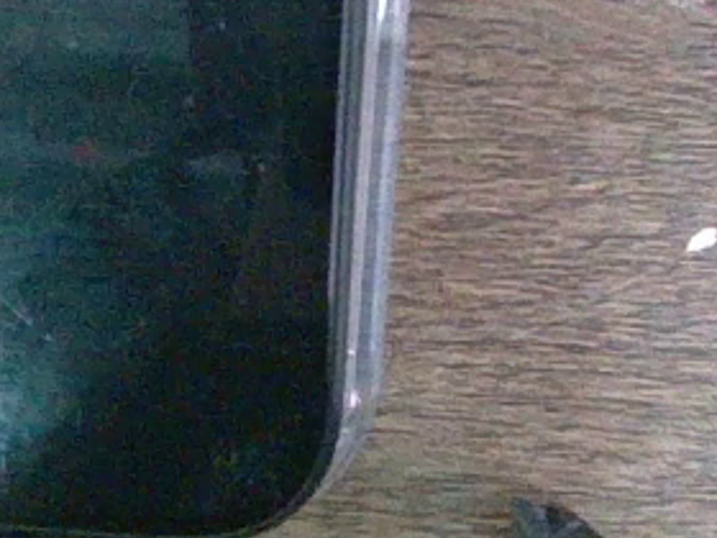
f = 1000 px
**Question:** what is distance of point (262, 14) to the camera
(a) 1 cm
(b) 7 cm
(c) 4 cm
(d) 2 cm
**Answer:** (b)

**Question:** Is it more than 20 cm from the camera to point (485, 170)?
(a) Yes
(b) No
**Answer:** (b)

**Question:** Give the depth of point (380, 370) relative to the camera.
(a) 40 cm
(b) 25 cm
(c) 10 cm
(d) 16 cm
**Answer:** (c)

**Question:** Say the depth of point (623, 16).
(a) 36 cm
(b) 18 cm
(c) 9 cm
**Answer:** (c)

**Question:** I want to know how far point (603, 116) is from the camera.
(a) 14 cm
(b) 33 cm
(c) 21 cm
(d) 9 cm
**Answer:** (d)

